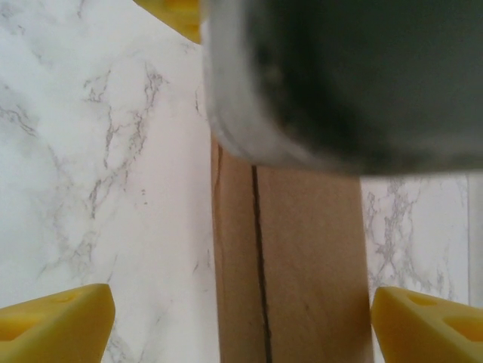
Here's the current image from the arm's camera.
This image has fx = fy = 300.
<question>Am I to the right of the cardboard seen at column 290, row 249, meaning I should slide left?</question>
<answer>no</answer>
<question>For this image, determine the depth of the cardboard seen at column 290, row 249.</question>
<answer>around 0.084 m</answer>
